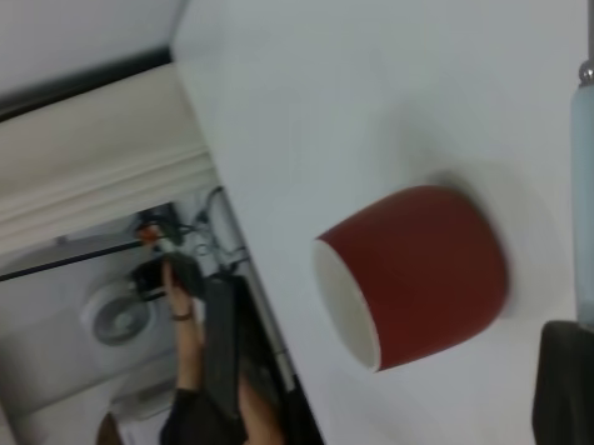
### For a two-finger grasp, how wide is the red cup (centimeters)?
Probably around 10.7 centimetres.

